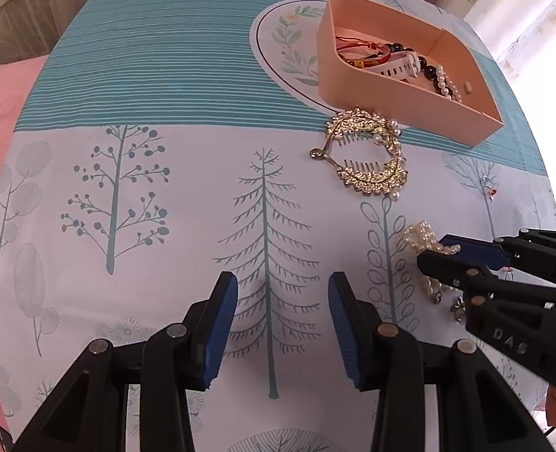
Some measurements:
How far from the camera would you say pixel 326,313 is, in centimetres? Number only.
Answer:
16.0
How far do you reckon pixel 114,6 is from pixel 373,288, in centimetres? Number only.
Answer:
39.4
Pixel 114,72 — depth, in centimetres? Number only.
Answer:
17.4
